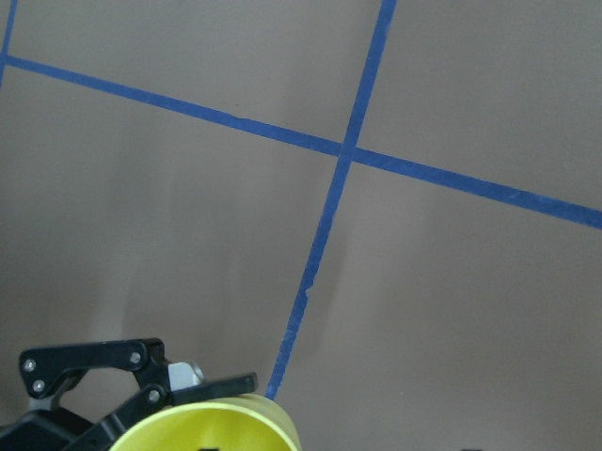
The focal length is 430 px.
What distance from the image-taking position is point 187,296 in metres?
0.36

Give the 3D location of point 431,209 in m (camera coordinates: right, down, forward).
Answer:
(0.085, -0.009, 0.282)

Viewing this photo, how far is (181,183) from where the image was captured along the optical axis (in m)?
0.36

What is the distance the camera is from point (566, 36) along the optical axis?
0.826 feet

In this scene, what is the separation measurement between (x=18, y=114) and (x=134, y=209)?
0.19 meters

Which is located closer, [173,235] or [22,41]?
[173,235]

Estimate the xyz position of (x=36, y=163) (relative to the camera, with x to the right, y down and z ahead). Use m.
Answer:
(-0.265, -0.060, 0.433)

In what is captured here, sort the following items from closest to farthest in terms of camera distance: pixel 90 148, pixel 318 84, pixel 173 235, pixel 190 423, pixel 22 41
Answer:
pixel 190 423 < pixel 318 84 < pixel 173 235 < pixel 90 148 < pixel 22 41

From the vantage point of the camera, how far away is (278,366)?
0.33m

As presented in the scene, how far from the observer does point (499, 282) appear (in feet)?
0.87

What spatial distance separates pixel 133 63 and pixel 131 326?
0.23 m

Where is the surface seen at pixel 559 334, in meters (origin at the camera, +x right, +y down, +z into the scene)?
(0.151, 0.065, 0.254)

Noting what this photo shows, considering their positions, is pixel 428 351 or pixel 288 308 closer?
pixel 428 351

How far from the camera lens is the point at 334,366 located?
0.31 m

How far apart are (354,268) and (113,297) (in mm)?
228

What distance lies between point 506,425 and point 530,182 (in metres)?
0.15

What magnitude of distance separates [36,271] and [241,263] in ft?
0.78

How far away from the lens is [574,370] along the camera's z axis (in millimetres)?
251

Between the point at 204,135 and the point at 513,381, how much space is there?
28.1 centimetres

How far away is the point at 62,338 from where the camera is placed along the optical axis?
16.43 inches

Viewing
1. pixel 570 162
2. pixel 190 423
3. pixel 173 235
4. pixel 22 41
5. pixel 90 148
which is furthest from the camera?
pixel 22 41

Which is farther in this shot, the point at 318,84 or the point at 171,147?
the point at 171,147

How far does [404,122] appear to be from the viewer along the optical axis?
28.9cm
